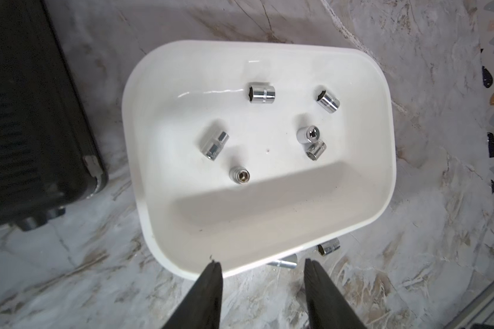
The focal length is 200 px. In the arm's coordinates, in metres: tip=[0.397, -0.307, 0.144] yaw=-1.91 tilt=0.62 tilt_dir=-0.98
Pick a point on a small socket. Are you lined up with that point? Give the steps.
Small socket: at (239, 173)
Going straight down, the gripper lands at: (218, 212)
Offset right in the image ~ 0.015 m
Offset up in the image ~ 0.039 m
Image right, in the arm's axes = (cos(yaw), sin(yaw)) = (cos(-1.91), sin(-1.91)) = (-0.333, -0.943)
Image up, in the arm's axes = (-sin(yaw), cos(yaw)) = (0.943, -0.333)
Move = offset right * image right + offset up * image up = 0.015 * (-0.333, -0.943) + 0.039 * (0.943, -0.333) = (0.032, -0.027) m
New position = tip + move = (0.397, -0.307) + (0.032, -0.027) = (0.429, -0.334) m
Length of the move = sqrt(0.032**2 + (-0.027)**2) = 0.042 m
Lined up (within 0.02 m)? 0.042 >= 0.02, so no
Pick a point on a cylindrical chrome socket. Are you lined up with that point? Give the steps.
Cylindrical chrome socket: at (260, 93)
Going straight down, the gripper lands at: (218, 212)
Offset right in the image ~ 0.041 m
Offset up in the image ~ 0.116 m
Image right, in the arm's axes = (cos(yaw), sin(yaw)) = (cos(-1.91), sin(-1.91)) = (-0.333, -0.943)
Image up, in the arm's axes = (-sin(yaw), cos(yaw)) = (0.943, -0.333)
Move = offset right * image right + offset up * image up = 0.041 * (-0.333, -0.943) + 0.116 * (0.943, -0.333) = (0.096, -0.077) m
New position = tip + move = (0.397, -0.307) + (0.096, -0.077) = (0.493, -0.384) m
Length of the move = sqrt(0.096**2 + (-0.077)**2) = 0.123 m
Lined up (within 0.02 m)? 0.123 >= 0.02, so no
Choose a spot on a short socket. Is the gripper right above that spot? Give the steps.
Short socket: at (308, 133)
Going straight down, the gripper lands at: (218, 212)
Offset right in the image ~ 0.098 m
Offset up in the image ~ 0.078 m
Image right, in the arm's axes = (cos(yaw), sin(yaw)) = (cos(-1.91), sin(-1.91)) = (-0.333, -0.943)
Image up, in the arm's axes = (-sin(yaw), cos(yaw)) = (0.943, -0.333)
Move = offset right * image right + offset up * image up = 0.098 * (-0.333, -0.943) + 0.078 * (0.943, -0.333) = (0.041, -0.118) m
New position = tip + move = (0.397, -0.307) + (0.041, -0.118) = (0.438, -0.425) m
Length of the move = sqrt(0.041**2 + (-0.118)**2) = 0.125 m
Lined up (within 0.02 m)? 0.125 >= 0.02, so no
